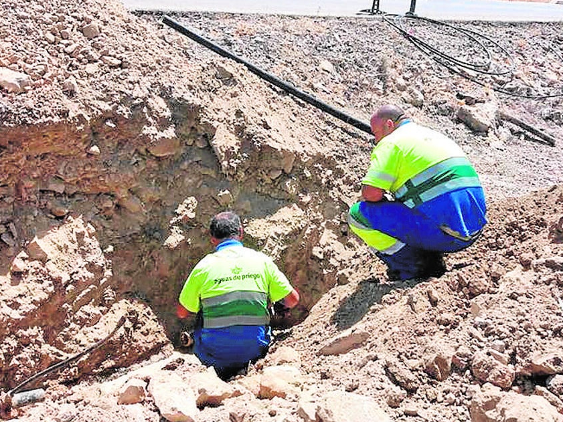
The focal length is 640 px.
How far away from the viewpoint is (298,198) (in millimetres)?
5675

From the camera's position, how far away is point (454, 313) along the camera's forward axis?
3624mm

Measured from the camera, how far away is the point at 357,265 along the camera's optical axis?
551cm

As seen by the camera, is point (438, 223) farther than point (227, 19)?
No

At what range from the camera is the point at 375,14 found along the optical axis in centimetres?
1025

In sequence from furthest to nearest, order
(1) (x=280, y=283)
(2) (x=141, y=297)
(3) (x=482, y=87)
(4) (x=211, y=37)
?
(3) (x=482, y=87) > (4) (x=211, y=37) > (2) (x=141, y=297) > (1) (x=280, y=283)

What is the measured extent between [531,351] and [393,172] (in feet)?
5.94

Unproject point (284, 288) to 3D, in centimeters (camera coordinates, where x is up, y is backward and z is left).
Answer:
(-53, -433, -2)

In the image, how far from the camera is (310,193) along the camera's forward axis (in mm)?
5758

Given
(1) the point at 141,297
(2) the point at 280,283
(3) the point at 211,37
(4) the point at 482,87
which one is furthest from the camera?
(4) the point at 482,87

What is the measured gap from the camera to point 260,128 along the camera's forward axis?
5636mm

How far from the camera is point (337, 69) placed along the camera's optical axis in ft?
24.7

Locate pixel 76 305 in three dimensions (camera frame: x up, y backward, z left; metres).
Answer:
(-0.69, -4.71, 1.49)

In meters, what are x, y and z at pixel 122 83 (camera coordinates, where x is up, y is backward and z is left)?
(1.00, -5.04, 1.24)

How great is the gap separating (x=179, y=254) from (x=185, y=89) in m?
1.38

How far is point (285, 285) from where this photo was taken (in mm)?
4332

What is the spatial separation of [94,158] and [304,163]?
72.3 inches

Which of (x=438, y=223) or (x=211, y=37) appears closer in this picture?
(x=438, y=223)

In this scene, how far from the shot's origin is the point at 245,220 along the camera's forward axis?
5436 mm

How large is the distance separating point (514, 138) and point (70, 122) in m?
5.45

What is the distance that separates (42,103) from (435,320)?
9.99 ft

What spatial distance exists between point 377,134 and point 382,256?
913mm

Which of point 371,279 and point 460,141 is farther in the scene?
point 460,141
